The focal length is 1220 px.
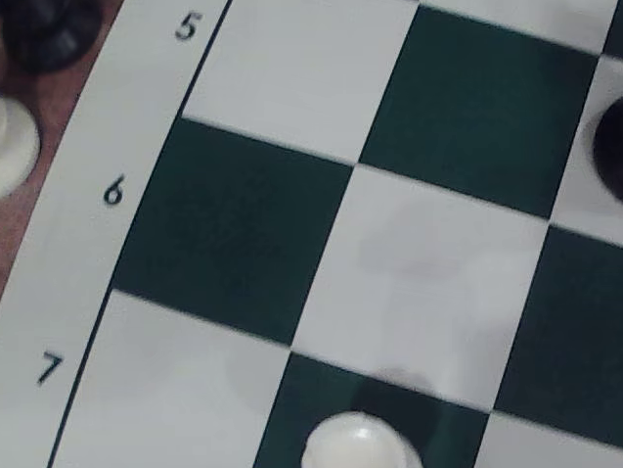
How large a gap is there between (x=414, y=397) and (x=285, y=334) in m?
0.025

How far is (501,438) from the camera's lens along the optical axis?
0.202 metres

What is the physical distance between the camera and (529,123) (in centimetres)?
21.7

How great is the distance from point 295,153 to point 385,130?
0.055 feet

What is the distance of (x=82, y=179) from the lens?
222 mm

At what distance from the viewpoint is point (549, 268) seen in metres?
0.209

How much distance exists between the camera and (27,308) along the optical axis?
0.217 m

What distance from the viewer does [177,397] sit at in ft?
0.688

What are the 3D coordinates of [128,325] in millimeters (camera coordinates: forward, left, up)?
(214, 34, -16)

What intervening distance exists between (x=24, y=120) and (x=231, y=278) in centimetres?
5.2

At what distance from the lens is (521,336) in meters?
0.207

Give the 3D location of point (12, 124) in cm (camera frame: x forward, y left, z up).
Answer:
(21.9, 5.8, 2.1)

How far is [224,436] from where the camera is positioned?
0.207 meters

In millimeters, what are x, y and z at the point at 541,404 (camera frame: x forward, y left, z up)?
(203, -39, -29)

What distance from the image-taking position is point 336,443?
17.9cm
